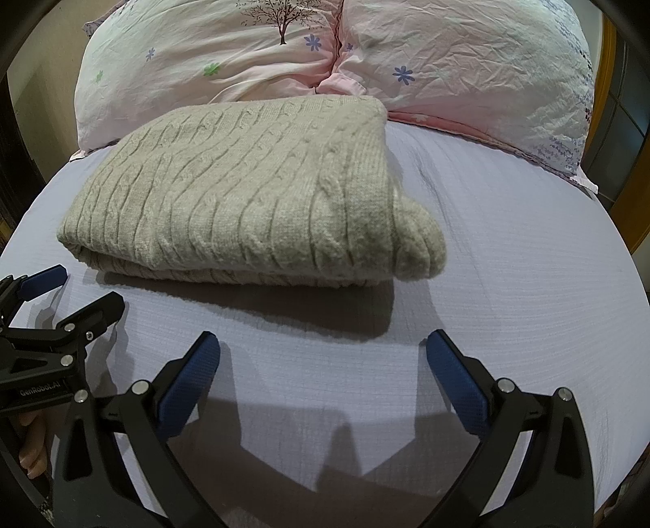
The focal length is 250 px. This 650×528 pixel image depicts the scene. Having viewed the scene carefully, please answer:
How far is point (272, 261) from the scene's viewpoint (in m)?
0.097

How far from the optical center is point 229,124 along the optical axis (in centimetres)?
15.1

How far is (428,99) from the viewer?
23.5 cm

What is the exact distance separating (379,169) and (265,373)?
9.8cm

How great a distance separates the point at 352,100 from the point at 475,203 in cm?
13.3

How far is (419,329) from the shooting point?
118mm

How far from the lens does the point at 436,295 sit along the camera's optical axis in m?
0.130

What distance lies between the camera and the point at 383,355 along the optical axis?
0.110m

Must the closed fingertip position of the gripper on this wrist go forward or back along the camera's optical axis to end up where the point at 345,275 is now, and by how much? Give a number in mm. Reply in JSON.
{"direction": "back", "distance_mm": 34}

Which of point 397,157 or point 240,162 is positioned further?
point 397,157

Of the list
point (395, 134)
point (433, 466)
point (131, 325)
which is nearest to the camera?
point (433, 466)

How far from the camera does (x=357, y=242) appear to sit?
0.278 ft

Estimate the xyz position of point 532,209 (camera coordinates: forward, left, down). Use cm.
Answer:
(18.5, -21.1, -5.8)

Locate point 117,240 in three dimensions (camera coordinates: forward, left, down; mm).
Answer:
(104, 116, -15)

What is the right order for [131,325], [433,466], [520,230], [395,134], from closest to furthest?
[433,466] → [131,325] → [520,230] → [395,134]

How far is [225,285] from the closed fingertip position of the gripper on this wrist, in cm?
6.3

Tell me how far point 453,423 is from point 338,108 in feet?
0.672

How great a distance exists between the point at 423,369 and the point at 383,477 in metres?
0.054

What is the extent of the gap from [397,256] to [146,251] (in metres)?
0.118

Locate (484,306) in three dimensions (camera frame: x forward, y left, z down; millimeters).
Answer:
(124, -93, 23)

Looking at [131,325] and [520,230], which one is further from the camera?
[520,230]

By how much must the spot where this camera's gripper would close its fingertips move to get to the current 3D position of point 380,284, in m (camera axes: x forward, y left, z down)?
(0.005, -0.029, -0.027)

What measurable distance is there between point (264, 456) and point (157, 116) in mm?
410

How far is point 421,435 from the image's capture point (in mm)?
86

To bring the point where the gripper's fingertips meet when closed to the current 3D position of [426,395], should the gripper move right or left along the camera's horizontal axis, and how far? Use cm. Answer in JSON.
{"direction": "right", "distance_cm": 4.5}

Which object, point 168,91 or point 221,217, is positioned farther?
point 168,91

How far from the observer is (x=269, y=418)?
0.302 ft
